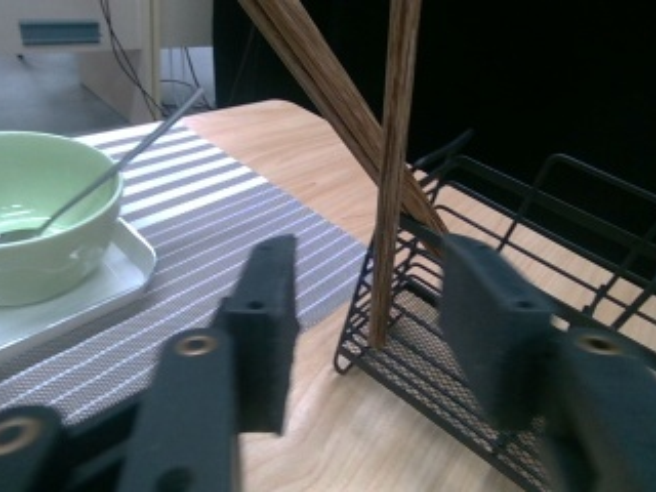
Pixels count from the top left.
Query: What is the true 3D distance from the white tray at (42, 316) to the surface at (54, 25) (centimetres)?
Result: 132.8 centimetres
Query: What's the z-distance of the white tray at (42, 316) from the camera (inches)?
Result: 10.1 inches
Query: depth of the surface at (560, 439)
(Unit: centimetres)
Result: 6.7 centimetres
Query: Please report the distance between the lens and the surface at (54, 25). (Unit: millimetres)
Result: 1237 millimetres
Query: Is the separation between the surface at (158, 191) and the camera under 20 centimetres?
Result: no
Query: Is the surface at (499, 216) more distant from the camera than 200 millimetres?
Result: yes
